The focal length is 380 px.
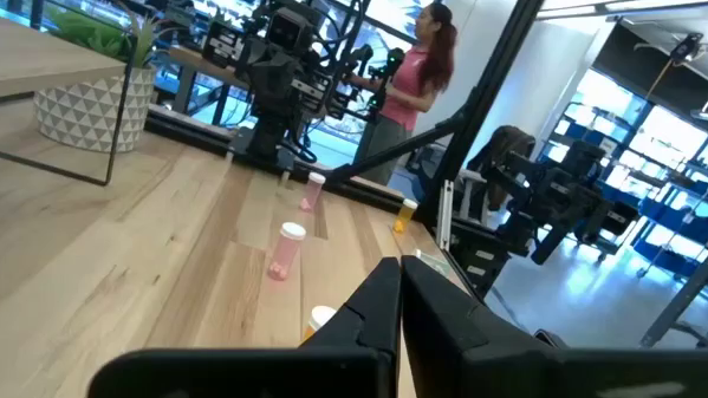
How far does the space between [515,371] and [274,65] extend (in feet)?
1.72

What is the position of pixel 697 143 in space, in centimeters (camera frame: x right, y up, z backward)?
(377.1, 60.9, -407.5)

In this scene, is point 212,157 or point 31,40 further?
point 212,157

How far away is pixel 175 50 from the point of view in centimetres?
179.0

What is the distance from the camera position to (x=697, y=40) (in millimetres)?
3952

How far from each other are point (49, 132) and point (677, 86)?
5.46 metres

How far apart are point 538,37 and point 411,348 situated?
4.30m

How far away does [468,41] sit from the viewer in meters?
4.11

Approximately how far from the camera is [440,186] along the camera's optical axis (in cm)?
80.9

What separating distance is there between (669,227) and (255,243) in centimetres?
510.0

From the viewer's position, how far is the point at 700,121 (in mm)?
4039

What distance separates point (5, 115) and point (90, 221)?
0.909 feet

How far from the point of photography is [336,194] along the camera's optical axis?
78.2 centimetres

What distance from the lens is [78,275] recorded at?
320mm

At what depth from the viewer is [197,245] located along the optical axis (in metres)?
0.43

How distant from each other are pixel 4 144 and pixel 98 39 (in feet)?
0.56

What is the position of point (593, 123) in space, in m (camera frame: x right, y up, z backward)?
(2.625, 0.827, -4.112)

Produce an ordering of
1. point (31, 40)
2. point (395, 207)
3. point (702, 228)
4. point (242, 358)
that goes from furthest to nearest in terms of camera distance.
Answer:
point (702, 228), point (395, 207), point (31, 40), point (242, 358)

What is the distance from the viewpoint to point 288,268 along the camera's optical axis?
434mm

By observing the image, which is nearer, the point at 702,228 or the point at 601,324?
the point at 601,324

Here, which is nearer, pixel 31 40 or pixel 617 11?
pixel 31 40

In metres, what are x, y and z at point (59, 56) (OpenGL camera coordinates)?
(-0.257, 0.125, -0.341)

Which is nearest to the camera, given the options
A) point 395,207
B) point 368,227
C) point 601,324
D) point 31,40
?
point 31,40
